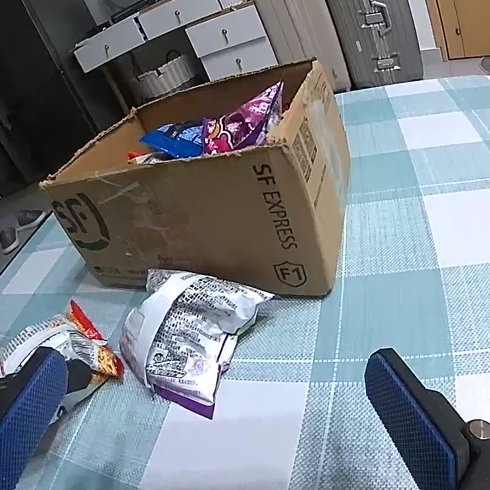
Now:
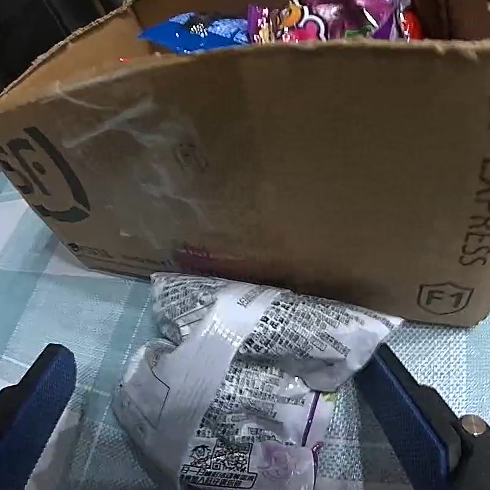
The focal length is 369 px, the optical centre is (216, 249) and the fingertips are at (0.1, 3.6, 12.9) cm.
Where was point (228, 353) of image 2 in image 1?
[169, 301]
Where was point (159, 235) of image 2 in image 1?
[145, 252]
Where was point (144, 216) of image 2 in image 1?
[137, 241]
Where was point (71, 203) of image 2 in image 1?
[99, 237]
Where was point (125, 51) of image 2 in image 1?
[133, 149]
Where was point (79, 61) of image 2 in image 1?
[103, 153]
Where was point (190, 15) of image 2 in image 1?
[170, 126]
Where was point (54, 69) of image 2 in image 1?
[89, 157]
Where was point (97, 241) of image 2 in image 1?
[112, 262]
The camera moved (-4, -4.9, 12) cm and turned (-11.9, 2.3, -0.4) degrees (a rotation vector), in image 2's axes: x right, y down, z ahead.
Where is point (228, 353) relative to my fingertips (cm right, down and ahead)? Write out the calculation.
Same point in image 1: (169, 301)
Lens distortion: small
With the camera's turn undone = (169, 301) rotated by (11.9, -2.3, 0.4) degrees = (154, 224)
Parallax in y = 224 - 353 = -129 px
Pixels from centre = 224 - 249 = -25 px
Depth = (focal length * move down - pixels from centre * move ahead) / parallax = (369 * (-4.9) - (-25) * 12) / (-129) = (-1808.1 - (-300)) / (-129) = -1508.1 / (-129) = 11.7 cm
Right of the camera = (x - centre x) * depth / focal length = (228 - 216) * 11.7 / 369 = 0.4 cm
Down from the camera = (y - centre y) * depth / focal length = (353 - 249) * 11.7 / 369 = 3.3 cm
From the fingertips = (right, down, depth) - fingertips = (0.4, 3.3, 11.7) - (0.1, 3.6, 12.9) = (0.3, -0.3, -1.2) cm
Between the fingers? yes
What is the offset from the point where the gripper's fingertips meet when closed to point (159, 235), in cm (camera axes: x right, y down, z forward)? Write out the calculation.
Same point in image 1: (145, 252)
Lens distortion: small
With the camera's turn undone = (145, 252) rotated by (11.9, -2.3, 0.4) degrees = (128, 173)
Parallax in y = 173 - 235 = -62 px
Pixels from centre = 173 - 249 = -76 px
Depth = (focal length * move down - pixels from centre * move ahead) / parallax = (369 * (-4.9) - (-76) * 12) / (-62) = (-1808.1 - (-912)) / (-62) = -896.1 / (-62) = 14.5 cm
Right of the camera = (x - centre x) * depth / focal length = (159 - 216) * 14.5 / 369 = -2.2 cm
Down from the camera = (y - centre y) * depth / focal length = (235 - 249) * 14.5 / 369 = -0.6 cm
From the fingertips = (right, down, depth) - fingertips = (-2.2, -0.6, 14.5) - (0.1, 3.6, 12.9) = (-2.3, -4.2, 1.6) cm
Between the fingers? no
